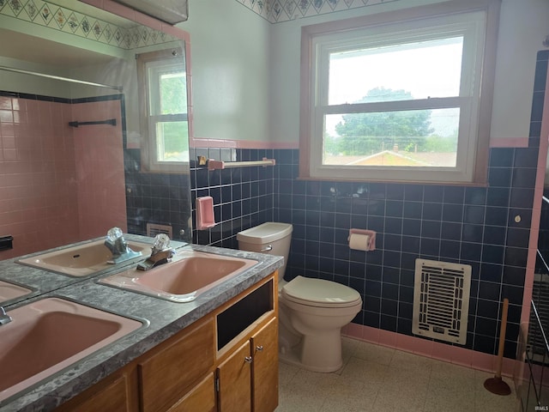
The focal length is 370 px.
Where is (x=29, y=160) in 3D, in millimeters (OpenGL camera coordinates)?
(-813, 149, -1213)

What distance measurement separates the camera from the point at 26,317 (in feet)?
3.41

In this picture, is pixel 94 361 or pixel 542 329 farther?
pixel 542 329

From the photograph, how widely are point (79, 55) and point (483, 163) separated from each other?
211cm

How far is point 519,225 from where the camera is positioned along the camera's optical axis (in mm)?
2070

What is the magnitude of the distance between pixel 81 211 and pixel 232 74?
1.30 meters

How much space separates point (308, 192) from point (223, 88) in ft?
3.10

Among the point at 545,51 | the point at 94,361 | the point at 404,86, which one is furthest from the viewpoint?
the point at 404,86

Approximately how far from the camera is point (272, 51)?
2656 mm

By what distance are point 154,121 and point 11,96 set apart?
67 centimetres

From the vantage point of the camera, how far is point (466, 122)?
218 centimetres

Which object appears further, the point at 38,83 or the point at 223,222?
the point at 223,222

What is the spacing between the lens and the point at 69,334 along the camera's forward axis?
105cm

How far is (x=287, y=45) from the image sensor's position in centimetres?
260

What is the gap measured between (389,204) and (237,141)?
1.08 meters

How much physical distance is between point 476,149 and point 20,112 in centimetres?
223

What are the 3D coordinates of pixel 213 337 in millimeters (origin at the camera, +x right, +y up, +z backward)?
(-206, -441, -1226)

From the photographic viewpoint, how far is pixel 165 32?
1.74 m

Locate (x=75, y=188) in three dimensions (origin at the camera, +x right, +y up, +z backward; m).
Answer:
(-0.74, 0.07, -1.36)

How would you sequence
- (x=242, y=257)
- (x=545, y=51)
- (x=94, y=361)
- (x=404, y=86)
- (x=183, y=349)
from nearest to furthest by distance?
(x=94, y=361) → (x=183, y=349) → (x=242, y=257) → (x=545, y=51) → (x=404, y=86)

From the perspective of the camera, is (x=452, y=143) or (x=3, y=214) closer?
(x=3, y=214)

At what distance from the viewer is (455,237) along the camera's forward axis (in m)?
2.25

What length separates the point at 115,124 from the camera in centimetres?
153
